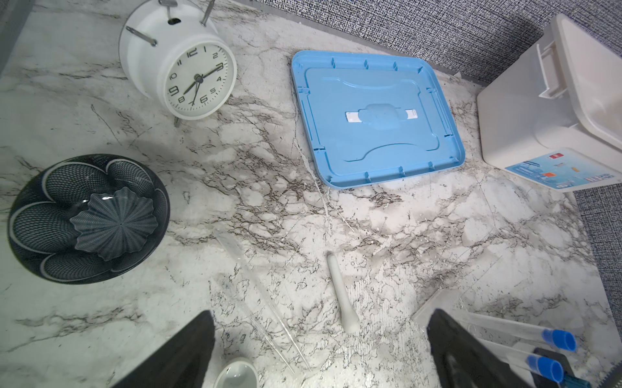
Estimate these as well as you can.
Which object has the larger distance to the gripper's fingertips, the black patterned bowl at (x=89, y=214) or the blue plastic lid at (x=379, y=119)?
the blue plastic lid
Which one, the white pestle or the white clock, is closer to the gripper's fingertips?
the white pestle
